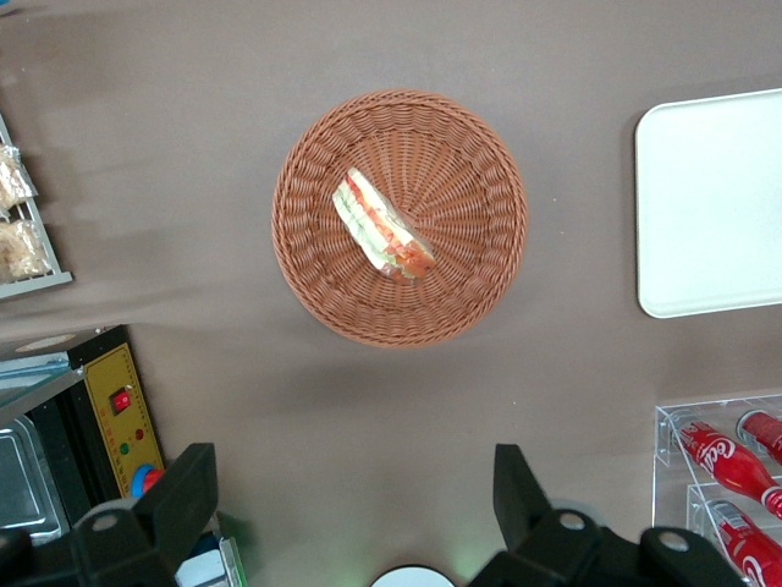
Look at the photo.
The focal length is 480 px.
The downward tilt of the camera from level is 79 deg.
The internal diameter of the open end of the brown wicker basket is 10.8 in.
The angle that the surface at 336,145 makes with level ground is 54 deg.
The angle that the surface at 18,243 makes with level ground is 1 deg.
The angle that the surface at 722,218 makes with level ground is 0 deg.
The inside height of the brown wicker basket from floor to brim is 1.7 in.
